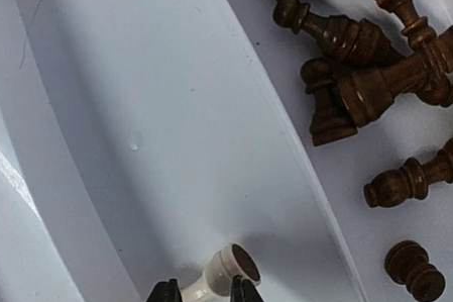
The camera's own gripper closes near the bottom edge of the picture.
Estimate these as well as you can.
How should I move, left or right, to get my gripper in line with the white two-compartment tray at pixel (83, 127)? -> left
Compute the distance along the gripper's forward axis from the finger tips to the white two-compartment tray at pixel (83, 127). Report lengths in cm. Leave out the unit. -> 5.4
